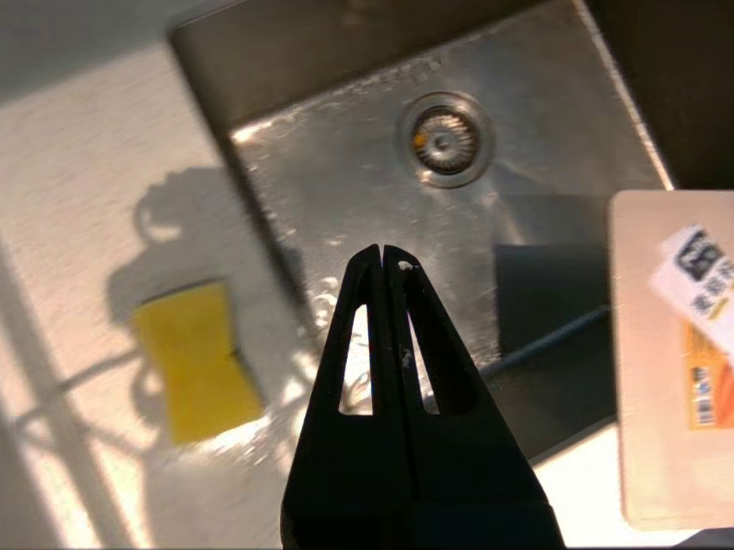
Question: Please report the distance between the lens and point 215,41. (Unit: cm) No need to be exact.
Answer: approx. 40 centimetres

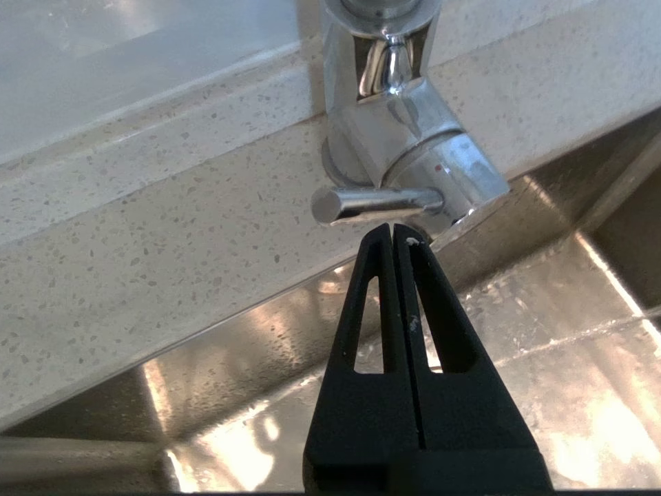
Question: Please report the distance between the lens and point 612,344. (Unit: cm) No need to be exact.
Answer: approx. 42 centimetres

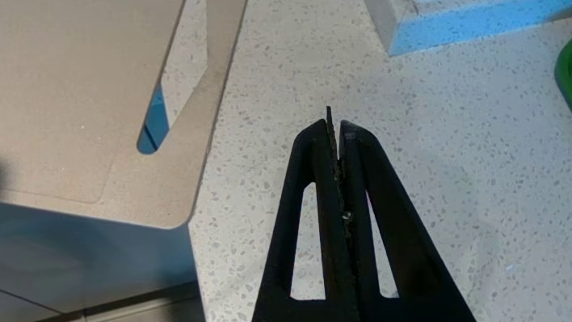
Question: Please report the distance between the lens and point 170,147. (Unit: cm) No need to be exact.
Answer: approx. 36 centimetres

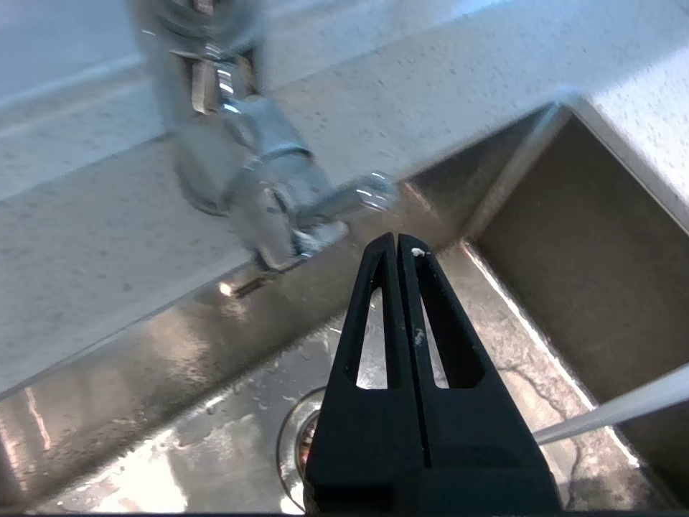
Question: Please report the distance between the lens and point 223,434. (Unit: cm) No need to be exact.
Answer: approx. 41 centimetres

